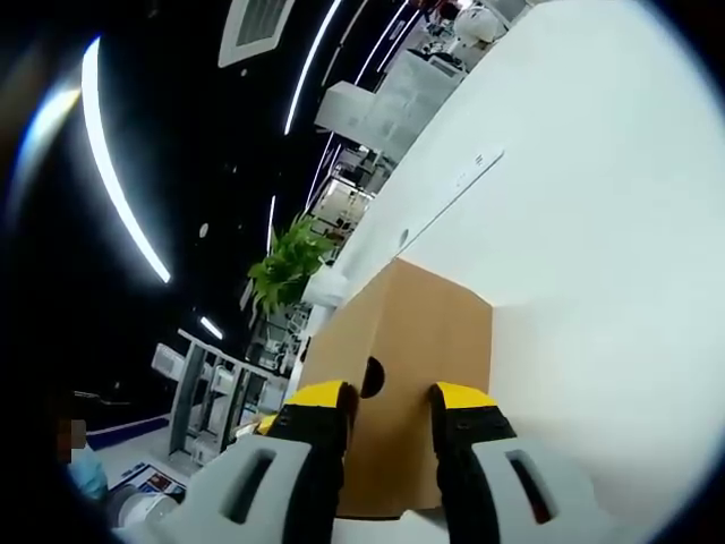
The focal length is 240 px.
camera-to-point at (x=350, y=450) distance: 0.090 meters
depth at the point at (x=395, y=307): 0.131 meters
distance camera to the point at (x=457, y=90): 0.583 meters
